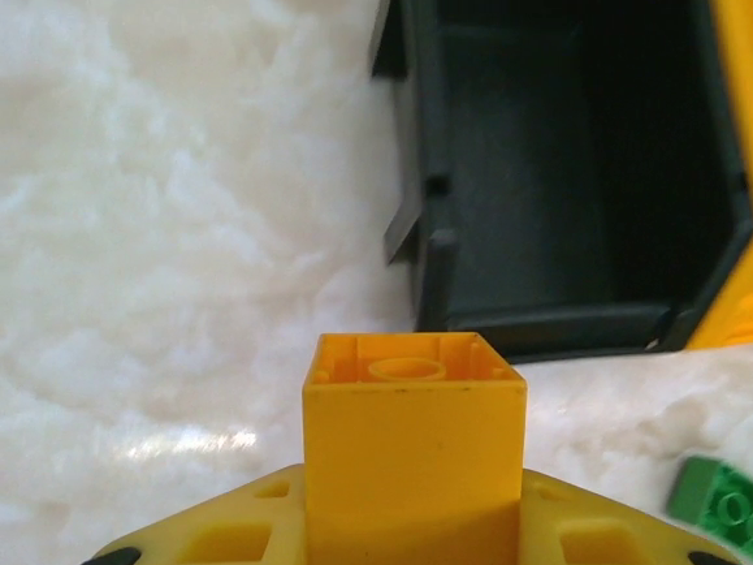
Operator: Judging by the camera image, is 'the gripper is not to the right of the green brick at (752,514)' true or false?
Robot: True.
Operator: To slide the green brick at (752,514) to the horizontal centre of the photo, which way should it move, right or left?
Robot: Left.
